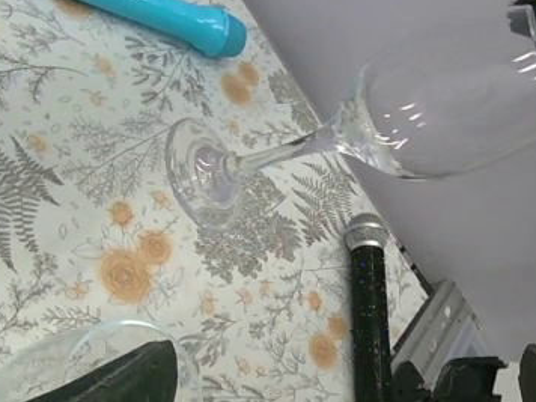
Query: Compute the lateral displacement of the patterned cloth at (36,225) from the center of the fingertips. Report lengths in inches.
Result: Left by 9.2 inches
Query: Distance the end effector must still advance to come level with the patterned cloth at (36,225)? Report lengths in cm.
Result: About 22.8 centimetres
